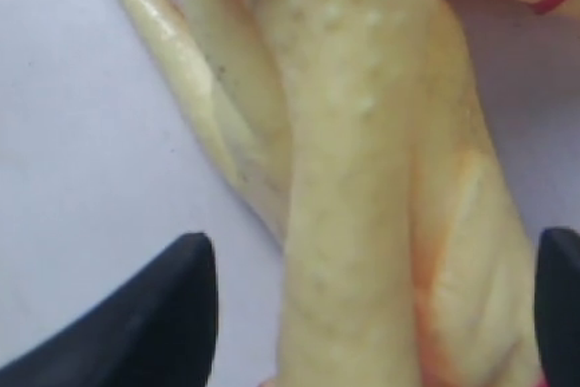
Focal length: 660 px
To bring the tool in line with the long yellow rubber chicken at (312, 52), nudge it left.
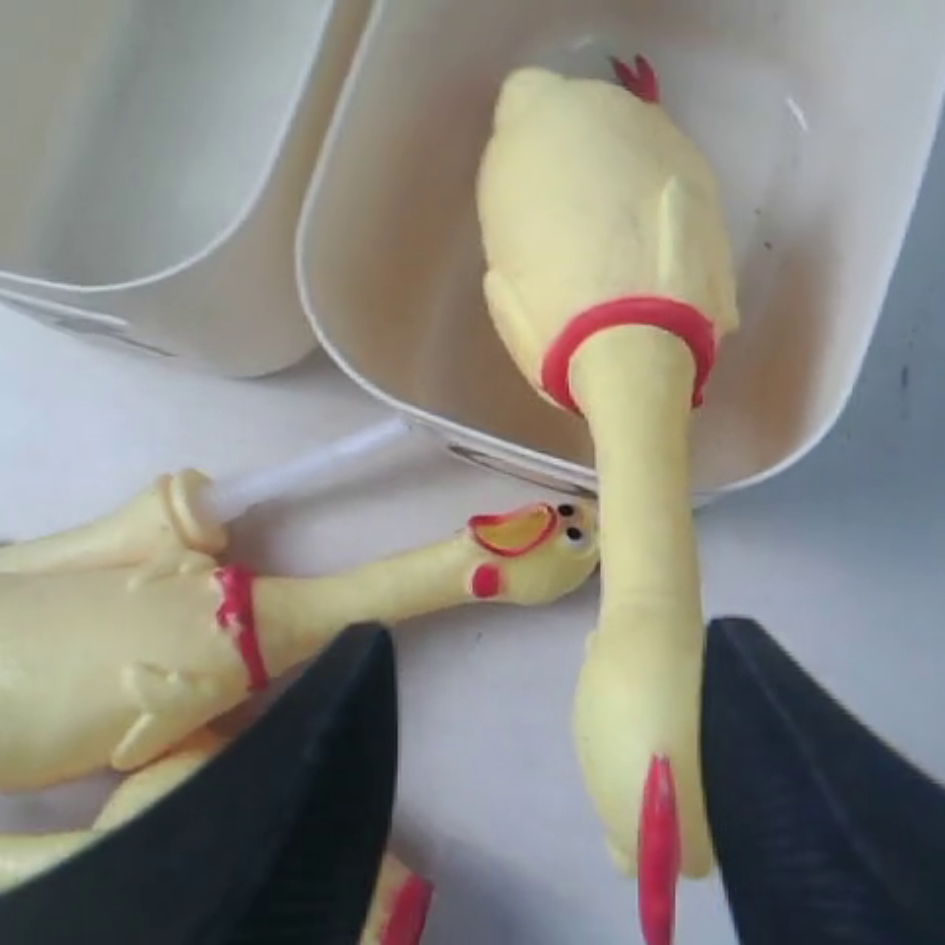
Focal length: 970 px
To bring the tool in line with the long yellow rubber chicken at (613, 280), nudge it right.
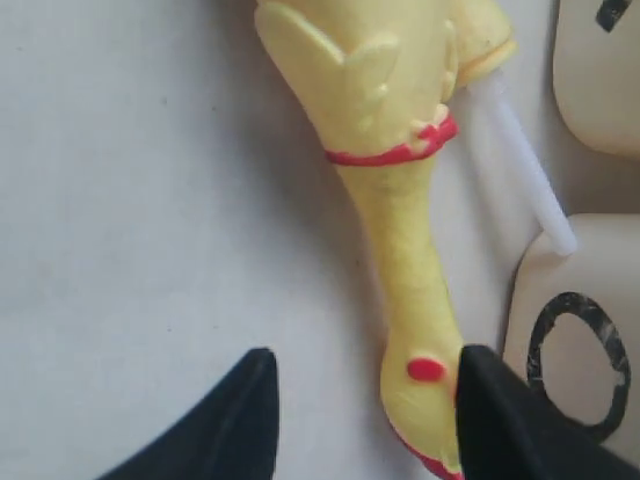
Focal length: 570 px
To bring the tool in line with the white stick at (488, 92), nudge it right.
